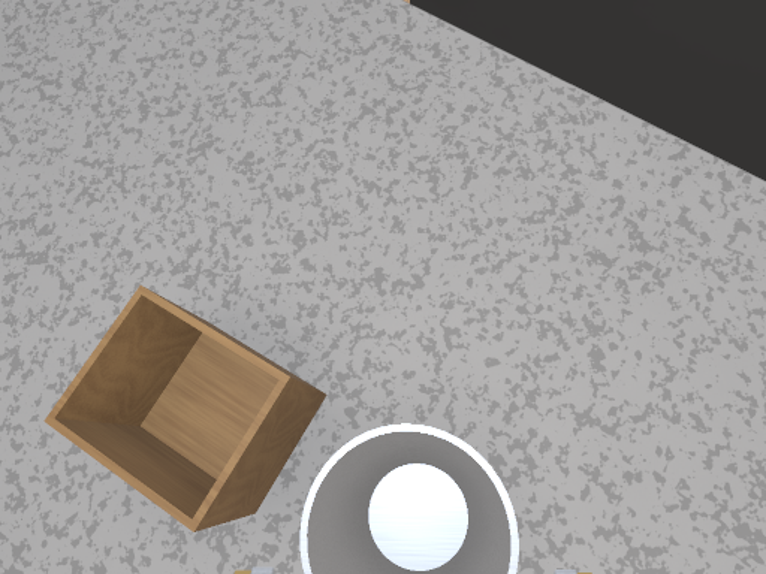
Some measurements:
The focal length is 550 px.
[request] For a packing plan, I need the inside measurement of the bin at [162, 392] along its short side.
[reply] 5.0 centimetres
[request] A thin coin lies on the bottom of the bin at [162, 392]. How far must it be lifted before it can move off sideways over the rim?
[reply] 5.4 centimetres
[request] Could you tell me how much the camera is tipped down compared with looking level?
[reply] 72 degrees
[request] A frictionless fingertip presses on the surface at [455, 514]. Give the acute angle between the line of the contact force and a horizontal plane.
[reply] 90 degrees
